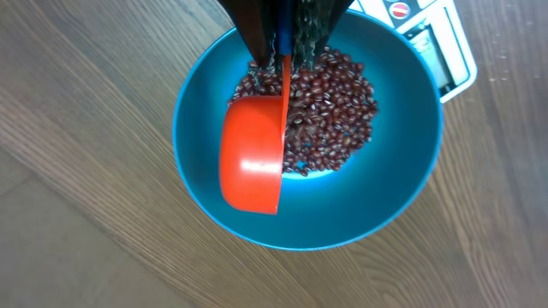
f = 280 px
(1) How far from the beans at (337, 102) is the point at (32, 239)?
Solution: Close to 0.330 metres.
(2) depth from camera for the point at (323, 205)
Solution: Depth: 0.235 metres.
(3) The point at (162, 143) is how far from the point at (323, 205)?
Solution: The distance is about 0.175 metres.
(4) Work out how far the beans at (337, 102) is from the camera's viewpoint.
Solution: Close to 0.215 metres.
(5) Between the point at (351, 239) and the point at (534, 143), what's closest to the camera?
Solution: The point at (351, 239) is in front.
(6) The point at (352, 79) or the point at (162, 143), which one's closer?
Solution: That's the point at (352, 79).
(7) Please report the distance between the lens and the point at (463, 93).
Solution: The point at (463, 93) sits about 0.257 metres away.
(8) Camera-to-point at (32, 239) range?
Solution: 0.283 metres or so.
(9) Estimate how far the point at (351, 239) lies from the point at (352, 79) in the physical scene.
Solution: About 0.119 metres apart.
